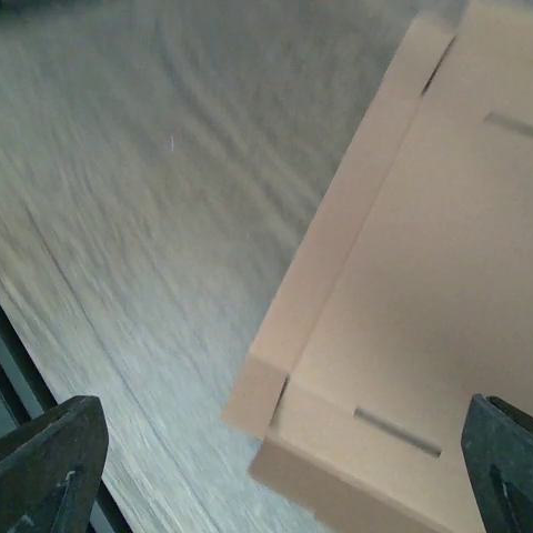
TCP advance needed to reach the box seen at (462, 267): 16 centimetres
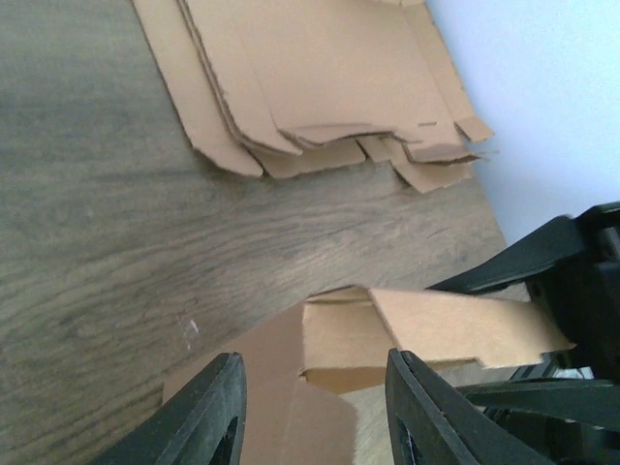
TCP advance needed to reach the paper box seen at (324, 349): 4 centimetres
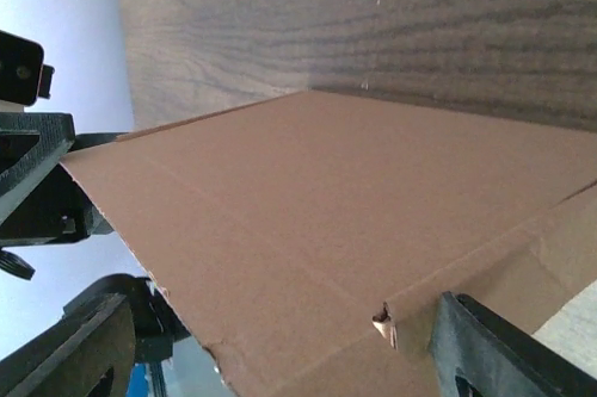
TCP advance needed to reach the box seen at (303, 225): 4 centimetres
